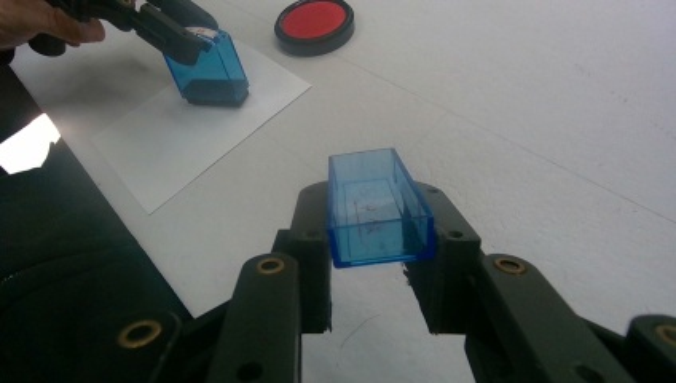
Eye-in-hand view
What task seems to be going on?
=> Handling blue plastic pieces with grippers
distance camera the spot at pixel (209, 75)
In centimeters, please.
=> 24.6 centimeters.
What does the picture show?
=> Two black grippers hold translucent blue plastic pieces over a white surface, with a round red and black object nearby.
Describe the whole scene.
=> A black gripper in the foreground holds an open, translucent blue plastic container above a white surface. At the upper left, part of a hand is visible by another black gripper, which holds a similar blue piece over a sheet of white paper. A round black object with a red center sits near the top, and a dark area fills the lower left.
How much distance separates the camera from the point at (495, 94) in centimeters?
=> Roughly 23.5 centimeters from the viewpoint.
